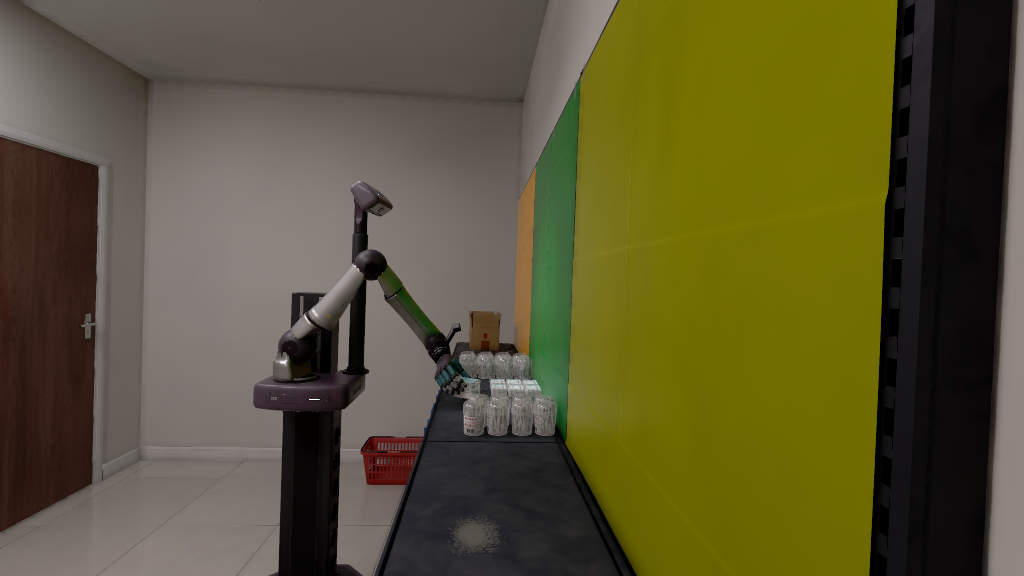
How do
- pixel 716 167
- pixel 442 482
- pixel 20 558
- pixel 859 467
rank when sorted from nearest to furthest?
pixel 859 467, pixel 716 167, pixel 442 482, pixel 20 558

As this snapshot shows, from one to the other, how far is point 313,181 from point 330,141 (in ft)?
1.034

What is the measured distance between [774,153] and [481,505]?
720 mm

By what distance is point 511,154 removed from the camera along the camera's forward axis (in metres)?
3.486

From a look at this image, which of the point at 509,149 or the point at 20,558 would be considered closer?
the point at 20,558

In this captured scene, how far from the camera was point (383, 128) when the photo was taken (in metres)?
3.418

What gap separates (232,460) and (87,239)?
5.648 feet

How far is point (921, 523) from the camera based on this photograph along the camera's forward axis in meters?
0.250

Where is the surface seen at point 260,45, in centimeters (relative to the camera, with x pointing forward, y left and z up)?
(274.5, 147.4, 142.1)

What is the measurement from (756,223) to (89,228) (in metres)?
3.718

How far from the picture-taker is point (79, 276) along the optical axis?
278.9cm

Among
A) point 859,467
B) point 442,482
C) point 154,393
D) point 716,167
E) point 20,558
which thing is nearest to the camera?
point 859,467

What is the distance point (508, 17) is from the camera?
2357 mm

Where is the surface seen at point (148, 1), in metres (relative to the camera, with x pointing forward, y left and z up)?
(2.331, 1.810, 1.427)

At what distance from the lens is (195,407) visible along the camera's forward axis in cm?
336.4

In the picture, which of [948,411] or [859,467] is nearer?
[948,411]

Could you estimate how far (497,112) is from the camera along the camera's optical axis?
3473mm

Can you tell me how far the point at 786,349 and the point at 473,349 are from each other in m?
2.317

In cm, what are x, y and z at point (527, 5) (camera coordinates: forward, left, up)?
(224.9, -7.4, 135.7)

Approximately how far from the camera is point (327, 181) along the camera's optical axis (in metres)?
3.397

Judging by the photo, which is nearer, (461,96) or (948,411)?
(948,411)

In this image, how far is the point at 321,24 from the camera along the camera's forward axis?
248.8cm

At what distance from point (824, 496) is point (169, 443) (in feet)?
13.658
